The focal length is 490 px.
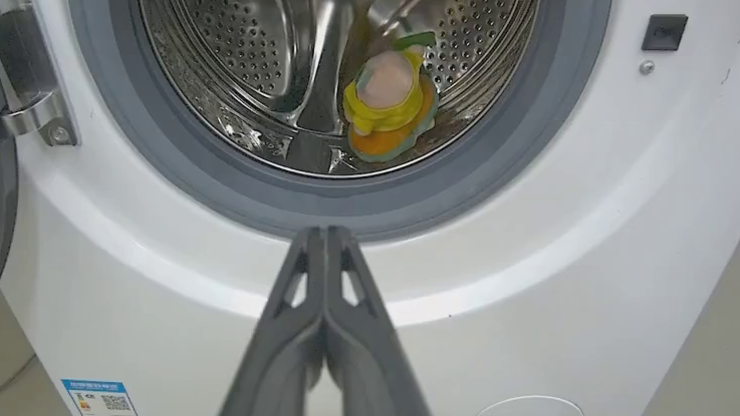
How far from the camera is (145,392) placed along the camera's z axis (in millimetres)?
493

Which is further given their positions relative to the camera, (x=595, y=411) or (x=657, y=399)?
(x=657, y=399)

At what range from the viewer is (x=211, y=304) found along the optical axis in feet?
1.376

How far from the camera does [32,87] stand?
324mm

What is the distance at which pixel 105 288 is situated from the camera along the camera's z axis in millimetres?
410

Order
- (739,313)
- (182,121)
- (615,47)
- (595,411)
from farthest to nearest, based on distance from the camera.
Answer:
1. (739,313)
2. (595,411)
3. (182,121)
4. (615,47)

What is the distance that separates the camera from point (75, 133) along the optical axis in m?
0.348

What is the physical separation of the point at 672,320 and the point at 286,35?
1.837 feet

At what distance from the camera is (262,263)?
1.376ft

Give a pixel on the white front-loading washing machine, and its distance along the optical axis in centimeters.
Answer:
[551, 315], 42.0 centimeters

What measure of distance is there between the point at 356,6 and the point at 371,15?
2.2 cm

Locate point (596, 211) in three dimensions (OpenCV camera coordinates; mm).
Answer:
(169, 3, 380)

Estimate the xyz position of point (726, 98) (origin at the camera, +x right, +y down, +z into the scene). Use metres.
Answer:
(0.221, -0.068, 0.315)

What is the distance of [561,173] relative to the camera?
370 millimetres

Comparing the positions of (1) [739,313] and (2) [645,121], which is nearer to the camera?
(2) [645,121]

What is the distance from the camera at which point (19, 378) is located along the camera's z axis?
65.3 cm

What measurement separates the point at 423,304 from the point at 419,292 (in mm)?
11

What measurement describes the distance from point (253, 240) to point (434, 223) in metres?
0.149
